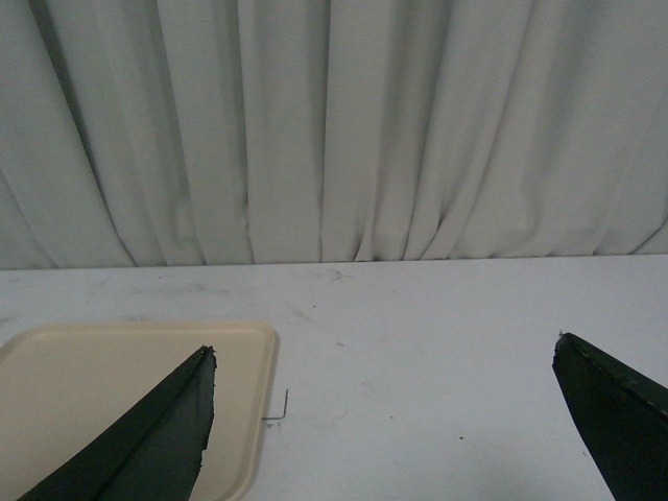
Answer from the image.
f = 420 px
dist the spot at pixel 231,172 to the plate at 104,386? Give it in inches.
It comes to 10.9 inches.
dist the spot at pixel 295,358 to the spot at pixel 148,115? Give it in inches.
It comes to 12.7 inches.
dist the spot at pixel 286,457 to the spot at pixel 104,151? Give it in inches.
It comes to 16.4 inches.
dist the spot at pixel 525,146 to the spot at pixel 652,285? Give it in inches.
It comes to 10.8 inches.
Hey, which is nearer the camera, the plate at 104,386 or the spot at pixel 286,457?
Closer: the spot at pixel 286,457
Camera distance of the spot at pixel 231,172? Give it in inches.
Approximately 20.4 inches.
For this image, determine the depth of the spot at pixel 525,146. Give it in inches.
Estimated at 20.3 inches.
